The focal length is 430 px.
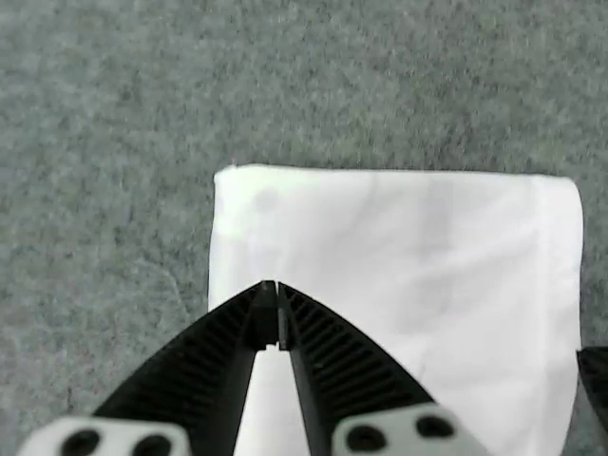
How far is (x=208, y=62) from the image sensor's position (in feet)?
0.639

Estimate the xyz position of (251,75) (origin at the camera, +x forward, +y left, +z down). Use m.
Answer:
(0.198, 0.019, -0.067)

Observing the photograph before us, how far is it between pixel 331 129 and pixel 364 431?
0.499 feet

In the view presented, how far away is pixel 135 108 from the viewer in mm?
189

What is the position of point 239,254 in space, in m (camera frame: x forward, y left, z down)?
(0.191, 0.023, 0.014)

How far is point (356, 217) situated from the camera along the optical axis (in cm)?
19.6

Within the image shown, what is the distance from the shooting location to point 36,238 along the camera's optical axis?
0.181 m

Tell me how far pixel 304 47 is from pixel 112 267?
132mm

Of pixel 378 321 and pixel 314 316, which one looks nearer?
pixel 314 316

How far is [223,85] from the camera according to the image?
0.642 feet

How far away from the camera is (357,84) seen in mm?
206

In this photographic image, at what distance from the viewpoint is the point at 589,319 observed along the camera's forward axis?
214 millimetres

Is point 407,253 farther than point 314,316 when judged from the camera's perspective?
Yes

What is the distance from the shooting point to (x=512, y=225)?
207mm

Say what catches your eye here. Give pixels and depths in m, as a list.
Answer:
- white shirt (408,257): 0.200 m

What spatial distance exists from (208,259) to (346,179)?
2.83 inches

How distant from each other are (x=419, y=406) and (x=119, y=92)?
172mm

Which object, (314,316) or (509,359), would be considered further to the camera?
(509,359)
